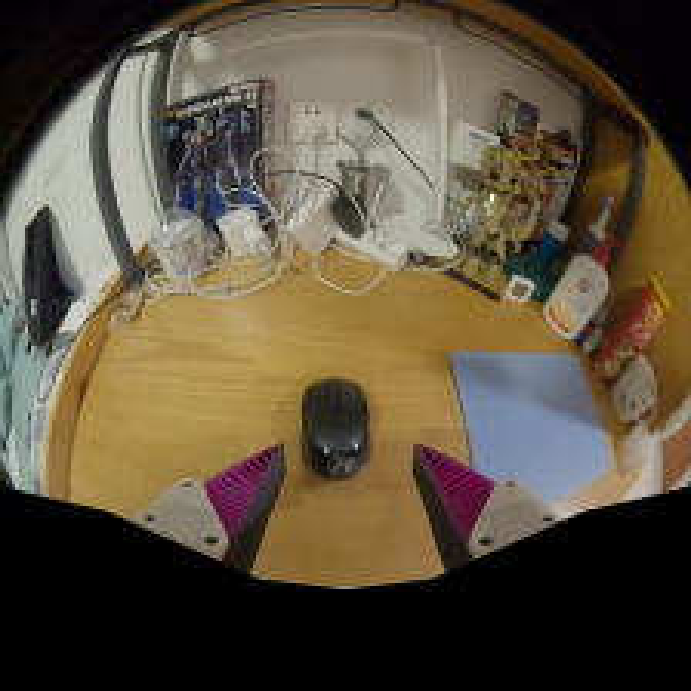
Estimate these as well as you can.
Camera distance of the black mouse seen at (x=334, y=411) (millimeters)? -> 226 millimeters.
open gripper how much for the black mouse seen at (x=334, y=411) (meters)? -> 0.054 meters.
